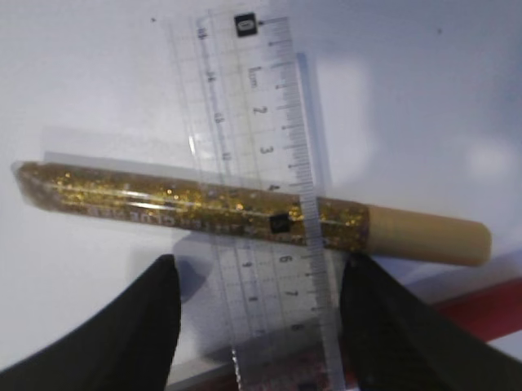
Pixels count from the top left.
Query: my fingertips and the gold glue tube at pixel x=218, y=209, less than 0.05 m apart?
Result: Yes
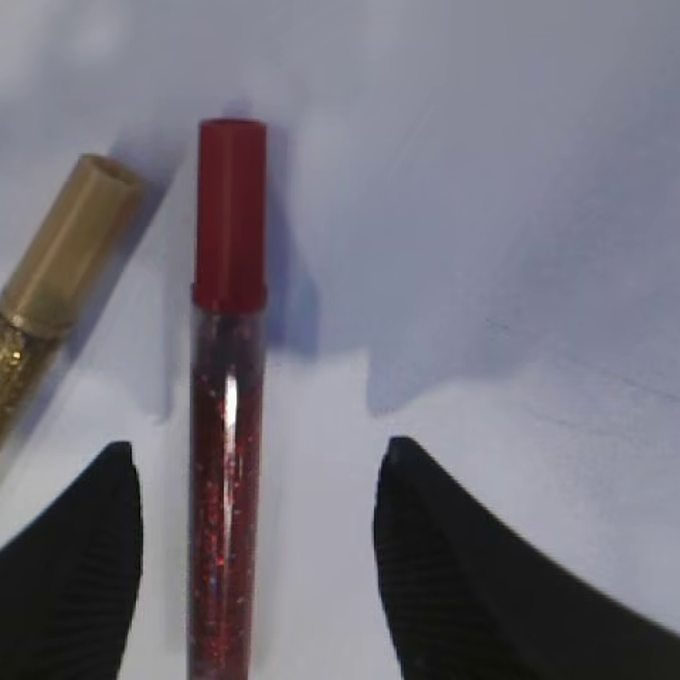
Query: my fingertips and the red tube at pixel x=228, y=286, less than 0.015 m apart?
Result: No
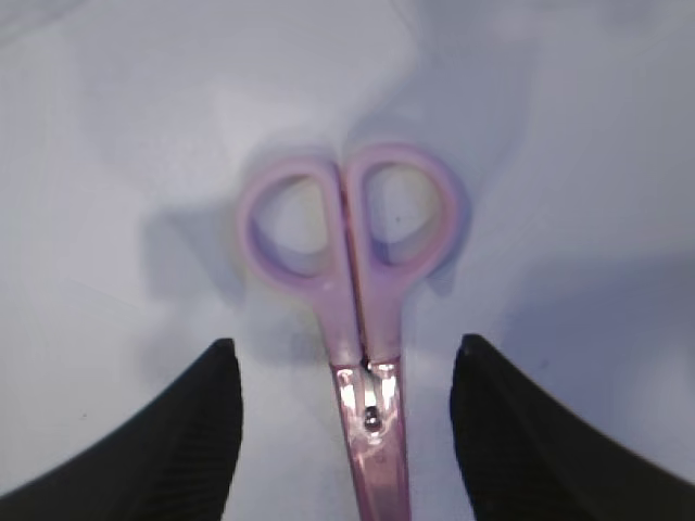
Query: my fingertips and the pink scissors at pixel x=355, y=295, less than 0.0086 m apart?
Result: No
